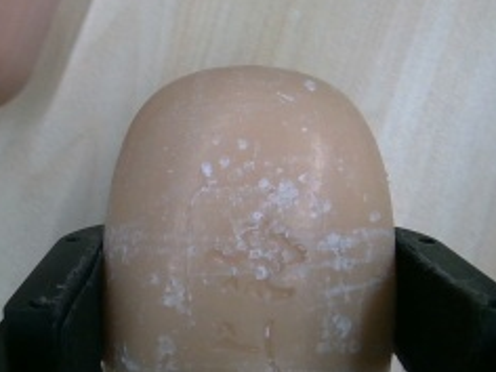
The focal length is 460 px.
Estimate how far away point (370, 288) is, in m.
0.080
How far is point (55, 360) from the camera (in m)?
0.067
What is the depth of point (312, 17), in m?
0.146
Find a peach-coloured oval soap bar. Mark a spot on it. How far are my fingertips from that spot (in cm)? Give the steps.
Where the fingertips would meet: at (242, 259), depth: about 11.4 cm
Peach-coloured oval soap bar: at (249, 225), depth: about 7.4 cm
Forward = object depth - fingertip depth = 7.4 - 11.4 = -4.0 cm
Right of the fingertips: about -0.2 cm
Down from the fingertips: about -0.8 cm
Straight-line distance = sqrt(forward^2 + right^2 + down^2) = sqrt((-4.0)^2 + (-0.2)^2 + (-0.8)^2) = 4.1 cm
